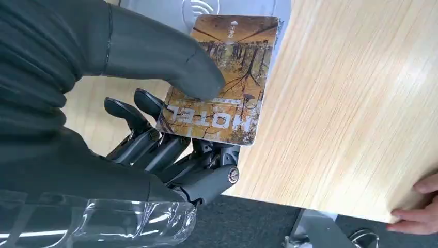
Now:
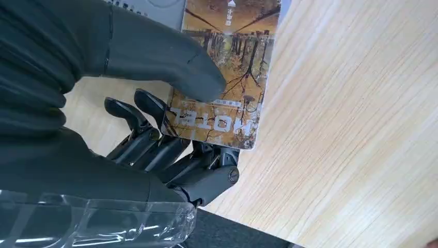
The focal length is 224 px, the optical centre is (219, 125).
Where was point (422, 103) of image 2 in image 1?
[388, 74]
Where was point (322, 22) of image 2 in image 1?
[308, 25]
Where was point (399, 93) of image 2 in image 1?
[371, 70]
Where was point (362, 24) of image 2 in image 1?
[337, 22]
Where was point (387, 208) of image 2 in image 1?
[380, 163]
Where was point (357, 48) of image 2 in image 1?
[336, 41]
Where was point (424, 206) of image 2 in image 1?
[405, 155]
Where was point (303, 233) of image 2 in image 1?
[322, 199]
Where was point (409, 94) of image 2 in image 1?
[378, 69]
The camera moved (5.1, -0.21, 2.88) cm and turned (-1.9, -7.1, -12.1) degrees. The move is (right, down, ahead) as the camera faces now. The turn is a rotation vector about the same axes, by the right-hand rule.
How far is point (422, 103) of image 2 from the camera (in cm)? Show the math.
Match in image 1: (388, 74)
Lens distortion: small
Without the rotation = (388, 74) rotated by (1.9, 7.1, 12.1) degrees = (446, 104)
Shift in x = 446 − 422 = 24 px
Pixels from centre = 446 − 219 = 227 px
Depth = (focal length × move right − pixels from centre × move ahead) / shift = (224 × 5.1 − 227 × 2.88) / 24 = (1142.4 − 653.76) / 24 = 488.64 / 24 = 20.4 cm
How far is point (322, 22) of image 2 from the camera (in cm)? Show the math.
Match in image 1: (308, 25)
Lens distortion: small
Without the rotation = (308, 25) rotated by (1.9, 7.1, 12.1) degrees = (365, 35)
Shift in x = 365 − 322 = 43 px
Pixels from centre = 365 − 219 = 146 px
Depth = (focal length × move right − pixels from centre × move ahead) / shift = (224 × 5.1 − 146 × 2.88) / 43 = (1142.4 − 420.48) / 43 = 721.92 / 43 = 16.8 cm
